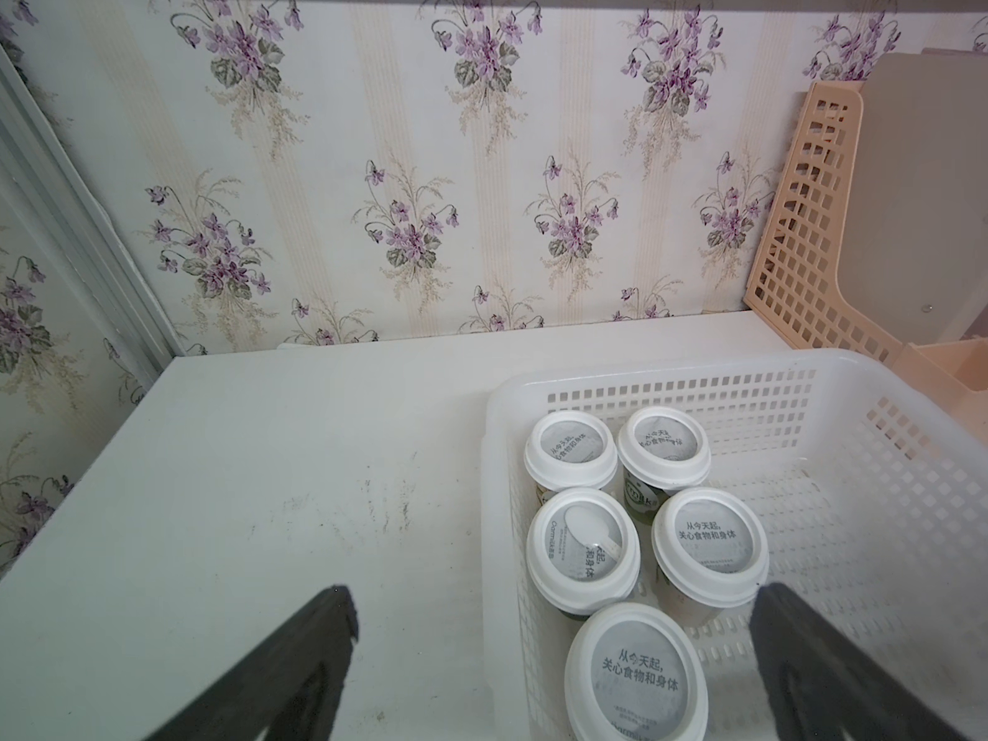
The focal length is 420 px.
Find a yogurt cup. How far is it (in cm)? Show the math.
Position in the image: (635, 690)
Endpoints: (564, 674), (703, 674)
Apparent span = 703 - 564 = 139 px
Real span ≈ 6.8 cm
Depth = focal length · real span / apparent span = 420 · 6.8 / 139 = 20.5 cm
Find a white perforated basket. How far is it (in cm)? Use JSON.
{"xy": [913, 539], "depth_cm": 32.7}
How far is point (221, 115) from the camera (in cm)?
43.0
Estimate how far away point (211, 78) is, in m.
0.41
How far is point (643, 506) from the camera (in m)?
0.34
